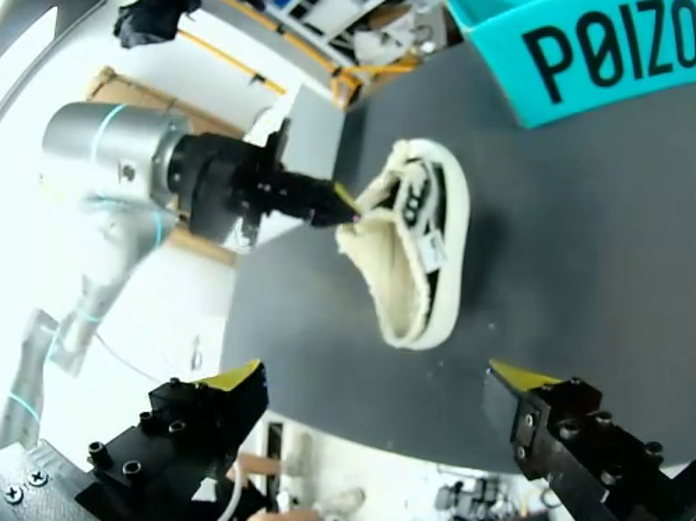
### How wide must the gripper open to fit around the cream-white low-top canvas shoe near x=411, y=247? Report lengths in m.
About 0.142 metres.

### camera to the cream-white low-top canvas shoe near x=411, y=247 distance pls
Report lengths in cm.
About 26.5 centimetres.

